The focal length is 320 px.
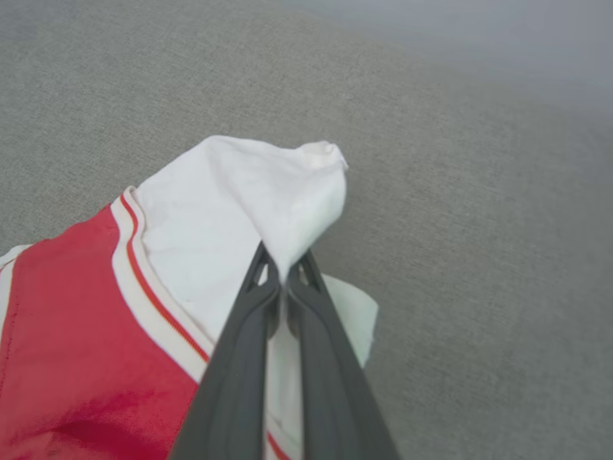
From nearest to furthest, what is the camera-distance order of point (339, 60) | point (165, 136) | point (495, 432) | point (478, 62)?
1. point (495, 432)
2. point (165, 136)
3. point (339, 60)
4. point (478, 62)

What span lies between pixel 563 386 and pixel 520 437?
4.0 centimetres

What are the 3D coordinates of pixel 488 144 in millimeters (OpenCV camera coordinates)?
(131, -61, 231)

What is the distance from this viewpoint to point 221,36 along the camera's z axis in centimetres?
24.7

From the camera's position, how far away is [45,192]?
0.642 feet

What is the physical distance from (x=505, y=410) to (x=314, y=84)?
0.245 m

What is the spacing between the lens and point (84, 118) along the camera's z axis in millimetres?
213

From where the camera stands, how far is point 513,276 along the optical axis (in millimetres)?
201

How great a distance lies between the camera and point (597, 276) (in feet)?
0.680

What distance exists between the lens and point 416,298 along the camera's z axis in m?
0.192

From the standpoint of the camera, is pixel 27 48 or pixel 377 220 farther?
pixel 27 48

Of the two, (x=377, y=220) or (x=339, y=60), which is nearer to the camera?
(x=377, y=220)

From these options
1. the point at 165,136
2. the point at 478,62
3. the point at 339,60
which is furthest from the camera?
the point at 478,62

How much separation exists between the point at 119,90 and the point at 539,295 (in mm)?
323

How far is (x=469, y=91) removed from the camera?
248 mm

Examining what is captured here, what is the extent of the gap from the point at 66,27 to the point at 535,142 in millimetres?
391

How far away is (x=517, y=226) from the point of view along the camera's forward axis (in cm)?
21.2

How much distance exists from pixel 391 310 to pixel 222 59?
0.730 ft

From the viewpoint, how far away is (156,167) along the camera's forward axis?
0.205 m

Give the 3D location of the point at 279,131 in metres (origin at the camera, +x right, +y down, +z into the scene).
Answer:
(-0.020, -0.070, 0.219)

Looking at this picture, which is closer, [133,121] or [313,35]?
[133,121]

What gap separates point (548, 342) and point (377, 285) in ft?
0.350

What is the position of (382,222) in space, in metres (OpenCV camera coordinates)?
(0.048, -0.005, 0.204)
